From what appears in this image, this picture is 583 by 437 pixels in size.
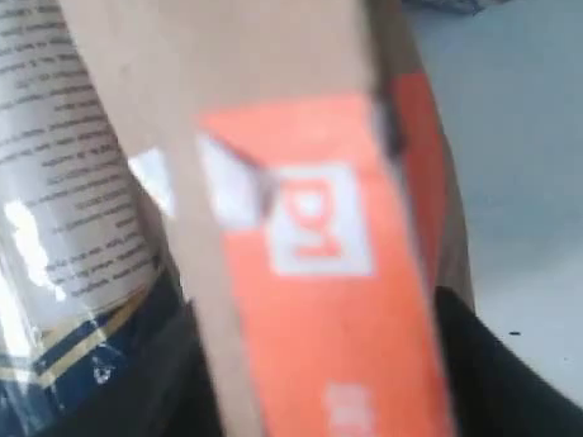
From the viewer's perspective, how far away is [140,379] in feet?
0.28

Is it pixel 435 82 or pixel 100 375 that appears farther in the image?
pixel 435 82

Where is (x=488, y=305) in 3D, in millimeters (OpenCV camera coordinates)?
(74, 33, 236)

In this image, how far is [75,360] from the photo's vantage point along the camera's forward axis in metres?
0.19

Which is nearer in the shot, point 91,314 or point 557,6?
point 91,314

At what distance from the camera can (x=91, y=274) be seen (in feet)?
0.60

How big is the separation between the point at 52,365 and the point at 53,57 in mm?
87

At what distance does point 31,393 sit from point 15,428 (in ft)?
0.04

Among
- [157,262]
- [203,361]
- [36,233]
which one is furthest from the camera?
[157,262]

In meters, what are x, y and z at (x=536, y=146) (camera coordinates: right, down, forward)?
(0.091, -0.027, 0.227)

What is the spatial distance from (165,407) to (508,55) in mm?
186

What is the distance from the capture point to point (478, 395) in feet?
0.28

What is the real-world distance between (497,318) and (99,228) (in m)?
0.15

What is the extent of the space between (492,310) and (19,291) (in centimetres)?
16.2

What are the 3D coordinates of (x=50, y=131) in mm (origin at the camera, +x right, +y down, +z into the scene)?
(-67, -25, 176)

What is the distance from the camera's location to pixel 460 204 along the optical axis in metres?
0.22

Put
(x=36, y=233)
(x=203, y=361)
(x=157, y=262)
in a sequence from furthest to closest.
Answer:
(x=157, y=262)
(x=36, y=233)
(x=203, y=361)

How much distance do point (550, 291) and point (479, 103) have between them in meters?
0.08

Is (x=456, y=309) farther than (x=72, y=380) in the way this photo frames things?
No

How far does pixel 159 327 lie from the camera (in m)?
0.20

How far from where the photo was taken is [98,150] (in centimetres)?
18.5

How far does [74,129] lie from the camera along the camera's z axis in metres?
0.18

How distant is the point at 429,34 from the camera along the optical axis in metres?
0.21
